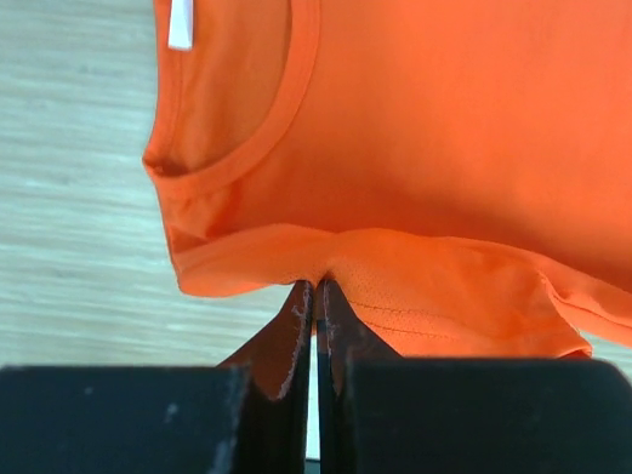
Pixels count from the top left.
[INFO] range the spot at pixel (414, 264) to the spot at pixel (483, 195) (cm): 7.0
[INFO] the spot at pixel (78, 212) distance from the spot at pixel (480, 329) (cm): 25.7
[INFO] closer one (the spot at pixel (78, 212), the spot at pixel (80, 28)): spot at pixel (80, 28)
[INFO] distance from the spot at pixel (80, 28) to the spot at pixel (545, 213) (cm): 29.2
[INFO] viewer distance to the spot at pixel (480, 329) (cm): 26.1
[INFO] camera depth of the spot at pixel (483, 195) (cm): 28.9
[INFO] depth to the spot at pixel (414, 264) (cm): 25.9
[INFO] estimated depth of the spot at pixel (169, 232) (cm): 29.7
